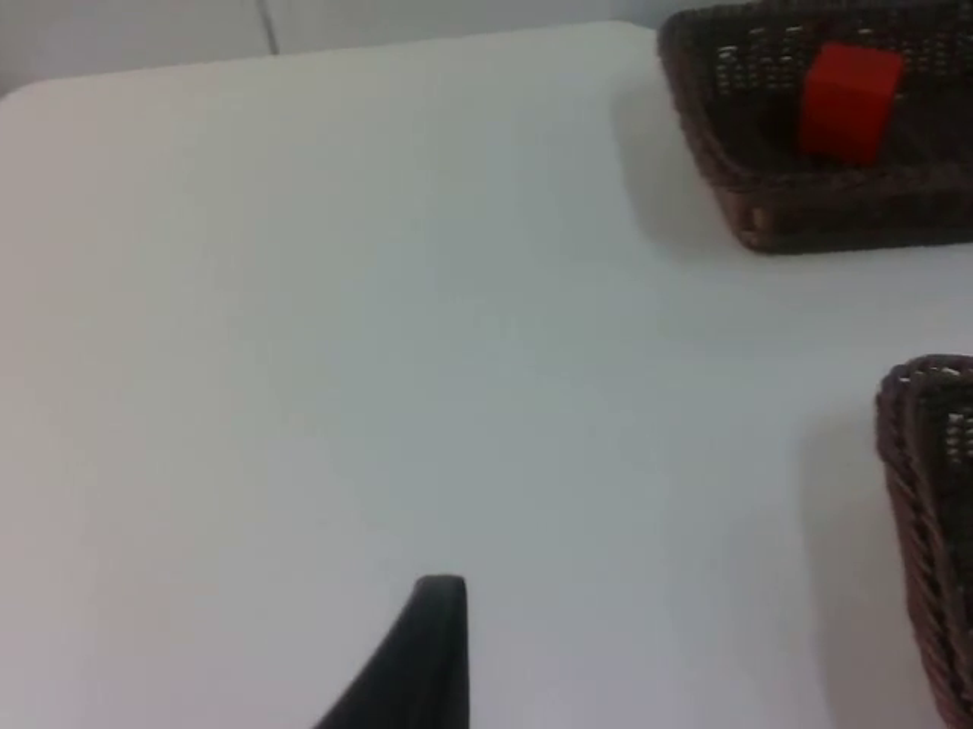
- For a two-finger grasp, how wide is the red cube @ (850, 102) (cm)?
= 5.0
